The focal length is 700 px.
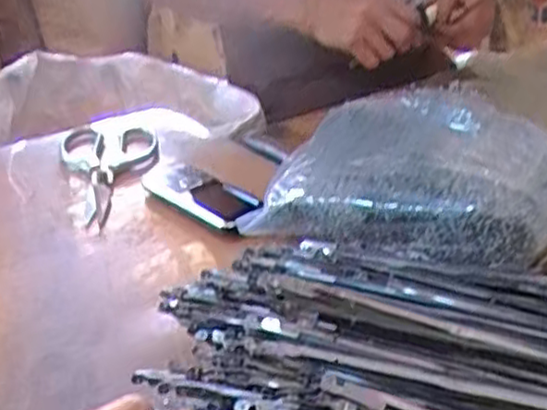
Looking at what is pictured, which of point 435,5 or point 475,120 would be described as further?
point 435,5

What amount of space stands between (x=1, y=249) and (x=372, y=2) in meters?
0.517

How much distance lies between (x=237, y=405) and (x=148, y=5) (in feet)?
6.458

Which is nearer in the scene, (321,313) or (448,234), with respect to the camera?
(321,313)

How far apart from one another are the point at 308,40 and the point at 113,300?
0.577 metres

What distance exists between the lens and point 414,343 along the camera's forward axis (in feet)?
1.093

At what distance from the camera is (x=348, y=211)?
0.531m

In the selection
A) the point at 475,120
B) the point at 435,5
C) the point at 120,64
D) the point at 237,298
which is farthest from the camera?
the point at 120,64

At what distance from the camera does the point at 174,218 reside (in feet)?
1.939

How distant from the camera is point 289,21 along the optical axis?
0.918m

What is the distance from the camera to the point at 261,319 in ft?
1.153

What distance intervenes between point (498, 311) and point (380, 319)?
0.213ft

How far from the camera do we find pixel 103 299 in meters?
0.504

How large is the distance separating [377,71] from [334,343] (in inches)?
24.10

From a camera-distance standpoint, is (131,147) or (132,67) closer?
(131,147)

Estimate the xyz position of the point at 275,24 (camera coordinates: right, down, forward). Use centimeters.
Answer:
(0.3, -23.5, 90.8)

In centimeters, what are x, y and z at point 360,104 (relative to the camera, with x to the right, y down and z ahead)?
(8.3, -9.6, 66.3)

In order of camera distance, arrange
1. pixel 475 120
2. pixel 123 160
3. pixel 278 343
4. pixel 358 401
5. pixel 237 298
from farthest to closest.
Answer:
pixel 123 160 → pixel 475 120 → pixel 237 298 → pixel 278 343 → pixel 358 401

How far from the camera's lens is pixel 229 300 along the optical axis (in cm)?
37.5

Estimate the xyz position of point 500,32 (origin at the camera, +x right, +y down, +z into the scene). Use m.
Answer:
(0.612, -0.465, 1.860)

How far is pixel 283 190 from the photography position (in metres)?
0.554

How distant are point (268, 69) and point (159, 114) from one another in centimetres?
23.3

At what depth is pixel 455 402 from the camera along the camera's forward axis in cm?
30.8
